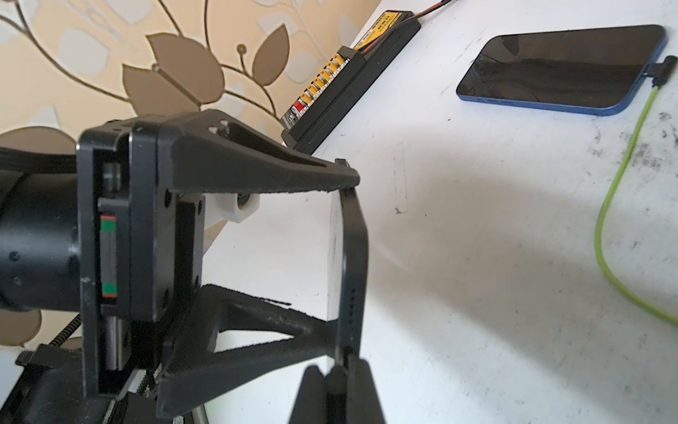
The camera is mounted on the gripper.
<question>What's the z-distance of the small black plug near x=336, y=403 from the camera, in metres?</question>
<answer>0.09 metres.</answer>
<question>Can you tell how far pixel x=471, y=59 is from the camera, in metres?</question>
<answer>0.39 metres.</answer>
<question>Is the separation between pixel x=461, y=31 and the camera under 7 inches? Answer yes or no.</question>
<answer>No.</answer>
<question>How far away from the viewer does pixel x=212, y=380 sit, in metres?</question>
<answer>0.17 metres.</answer>
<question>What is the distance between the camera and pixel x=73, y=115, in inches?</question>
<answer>21 inches.</answer>
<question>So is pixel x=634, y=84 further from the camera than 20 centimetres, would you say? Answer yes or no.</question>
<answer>Yes.</answer>
